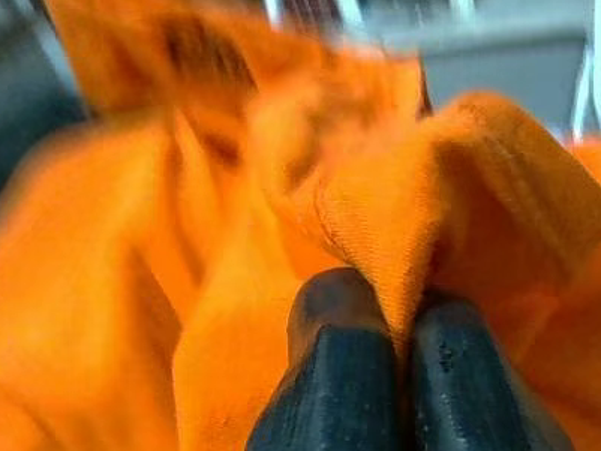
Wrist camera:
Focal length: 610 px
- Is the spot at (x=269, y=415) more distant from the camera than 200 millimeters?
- No.
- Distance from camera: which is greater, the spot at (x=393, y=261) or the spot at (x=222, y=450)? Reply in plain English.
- I'd go with the spot at (x=222, y=450).
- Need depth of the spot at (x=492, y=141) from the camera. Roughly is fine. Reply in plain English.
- It's 78 millimeters away.
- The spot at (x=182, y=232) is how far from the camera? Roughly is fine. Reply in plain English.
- Somewhere near 169 millimeters.
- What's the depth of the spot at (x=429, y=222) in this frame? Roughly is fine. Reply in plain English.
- Estimated at 74 millimeters.
